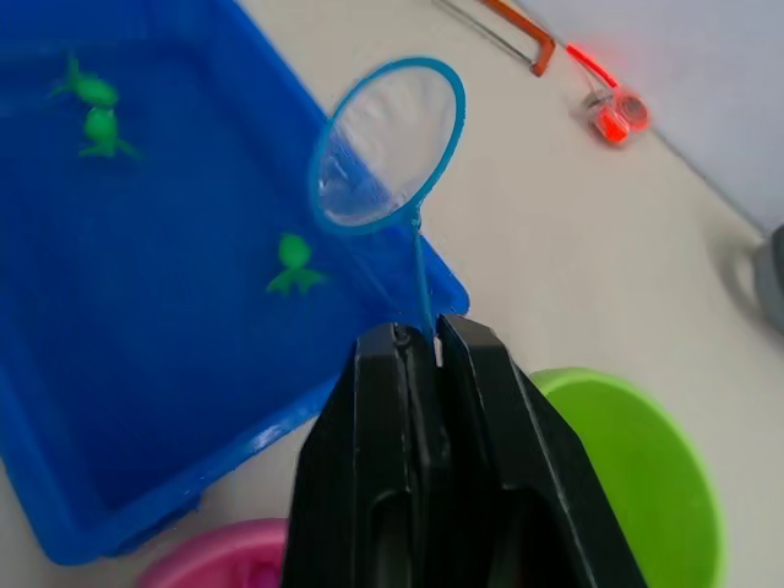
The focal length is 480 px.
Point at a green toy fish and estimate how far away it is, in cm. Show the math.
Pixel: (88, 86)
Edge pixels: (67, 77), (117, 100)
Size in the image = sqrt((117 - 67)^2 + (100 - 77)^2) = 55 px
Actual size: about 3.3 cm
Distance = focal length * actual size / size in the image = 480 * 3.3 / 55 = 28.8 cm
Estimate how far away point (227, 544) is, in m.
0.170
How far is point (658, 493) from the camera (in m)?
0.248
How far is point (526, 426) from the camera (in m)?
0.063
